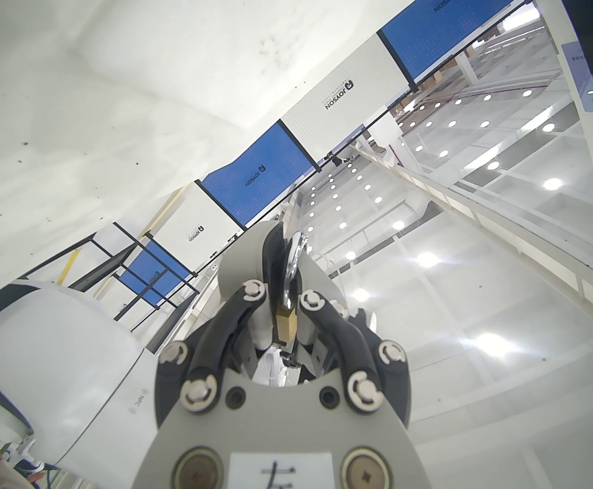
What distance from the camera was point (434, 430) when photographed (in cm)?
534.8

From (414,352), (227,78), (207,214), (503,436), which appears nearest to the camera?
(227,78)

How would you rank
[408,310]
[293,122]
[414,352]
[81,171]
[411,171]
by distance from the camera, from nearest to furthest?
[81,171] < [293,122] < [414,352] < [408,310] < [411,171]

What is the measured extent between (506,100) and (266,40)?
14.335 metres

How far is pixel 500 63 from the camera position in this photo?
9774 millimetres

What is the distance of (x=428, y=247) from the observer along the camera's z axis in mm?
8579

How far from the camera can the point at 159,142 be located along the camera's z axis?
7.29 inches

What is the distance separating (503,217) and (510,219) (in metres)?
0.293

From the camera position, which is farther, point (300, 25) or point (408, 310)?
point (408, 310)

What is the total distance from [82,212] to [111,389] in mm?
311

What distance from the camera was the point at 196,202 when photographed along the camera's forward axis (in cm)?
368.9

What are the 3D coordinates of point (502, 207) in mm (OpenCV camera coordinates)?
(7127, -1263, 6954)

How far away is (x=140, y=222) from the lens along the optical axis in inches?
130.29

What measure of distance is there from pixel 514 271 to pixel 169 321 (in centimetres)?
866.7

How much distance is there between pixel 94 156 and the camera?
13.2 cm

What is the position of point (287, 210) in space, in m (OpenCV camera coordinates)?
(-0.054, -1.861, 11.888)

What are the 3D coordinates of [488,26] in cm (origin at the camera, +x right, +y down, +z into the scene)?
(209.9, -229.5, 198.3)

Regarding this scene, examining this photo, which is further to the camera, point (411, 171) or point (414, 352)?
point (411, 171)

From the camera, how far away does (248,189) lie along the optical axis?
132.79 inches

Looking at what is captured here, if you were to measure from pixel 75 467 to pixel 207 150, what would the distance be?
0.501 metres

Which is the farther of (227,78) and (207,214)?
(207,214)

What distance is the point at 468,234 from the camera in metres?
7.747

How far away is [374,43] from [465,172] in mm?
9057
